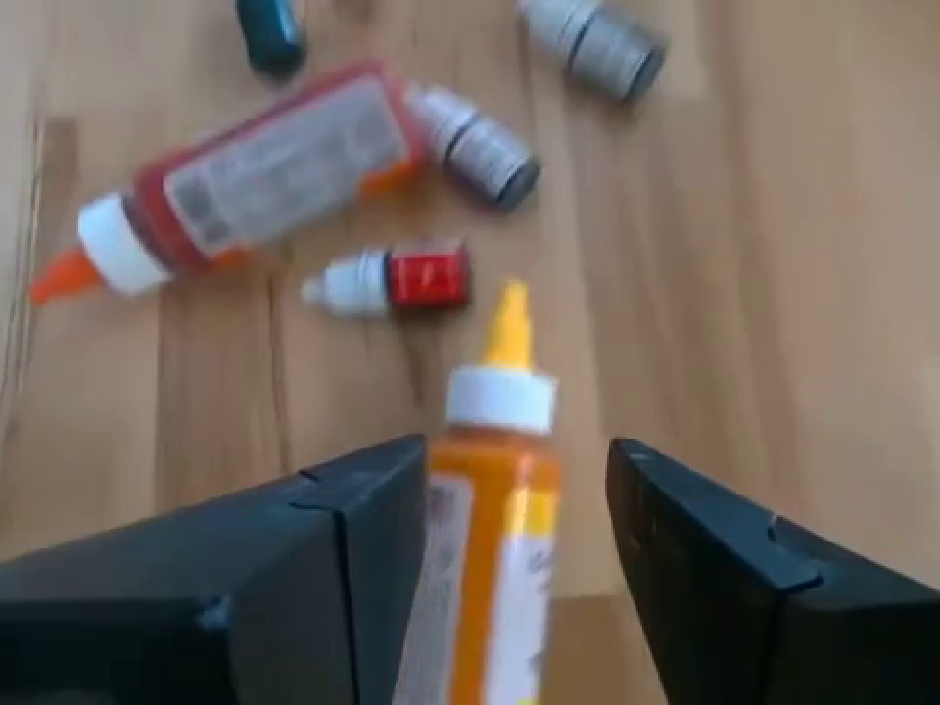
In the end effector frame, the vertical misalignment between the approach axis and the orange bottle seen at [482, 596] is 1.7 inches down.
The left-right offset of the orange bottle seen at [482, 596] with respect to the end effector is 0.3 inches left.
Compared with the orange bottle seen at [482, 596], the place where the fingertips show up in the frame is higher.
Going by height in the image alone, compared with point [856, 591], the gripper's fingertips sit higher.
